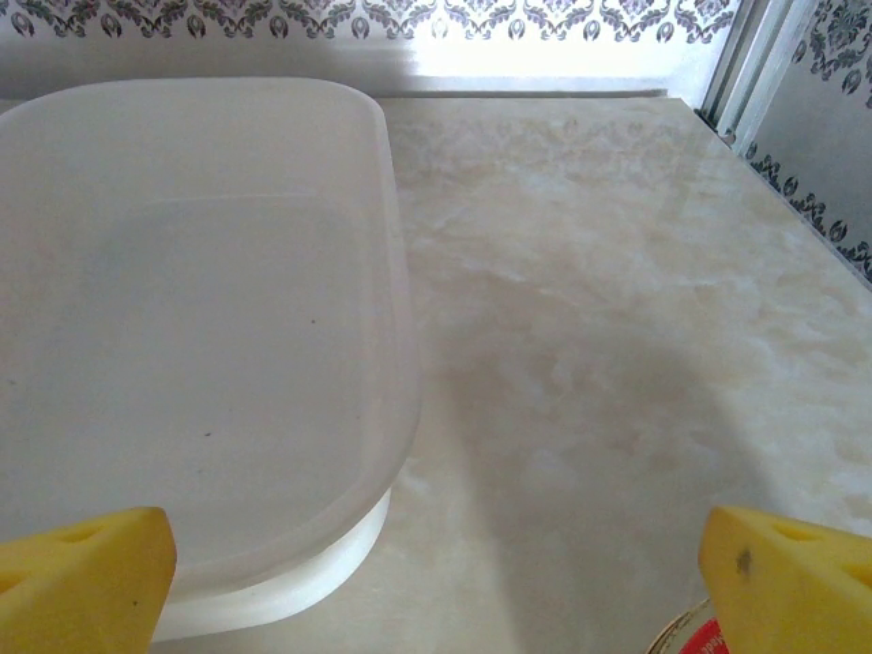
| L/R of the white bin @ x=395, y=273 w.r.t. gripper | Left. |
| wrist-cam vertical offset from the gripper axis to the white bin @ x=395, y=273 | Up by 19mm. |
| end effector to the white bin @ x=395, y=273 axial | 83mm. |
